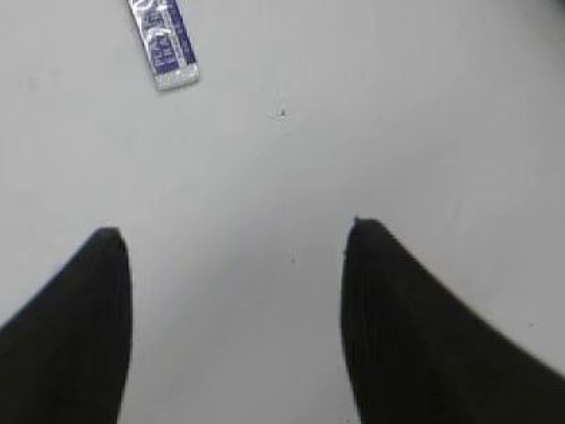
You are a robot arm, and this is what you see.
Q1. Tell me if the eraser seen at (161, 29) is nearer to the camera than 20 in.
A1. yes

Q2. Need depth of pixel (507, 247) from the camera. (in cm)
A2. about 33.4 cm

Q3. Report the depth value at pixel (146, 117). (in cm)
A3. about 29.2 cm

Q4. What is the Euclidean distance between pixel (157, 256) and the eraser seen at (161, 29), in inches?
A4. about 3.8 in

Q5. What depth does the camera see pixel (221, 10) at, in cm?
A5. about 29.6 cm

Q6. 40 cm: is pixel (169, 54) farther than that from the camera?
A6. no

